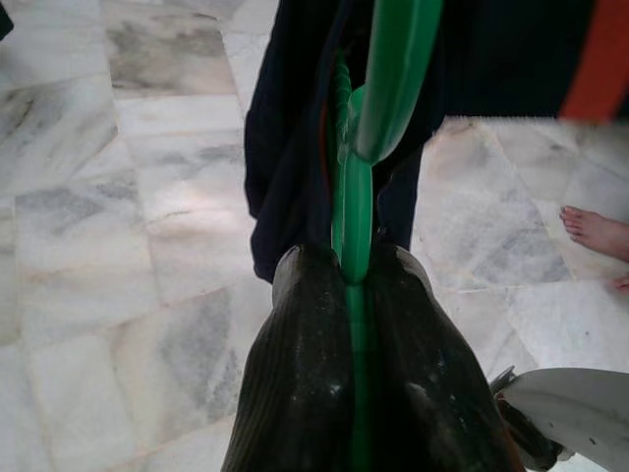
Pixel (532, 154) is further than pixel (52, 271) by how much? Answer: about 226 mm
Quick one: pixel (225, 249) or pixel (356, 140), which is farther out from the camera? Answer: pixel (225, 249)
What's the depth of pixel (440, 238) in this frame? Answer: about 920 mm
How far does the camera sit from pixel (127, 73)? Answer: about 1002 mm
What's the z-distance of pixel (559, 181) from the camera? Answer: about 1007 mm
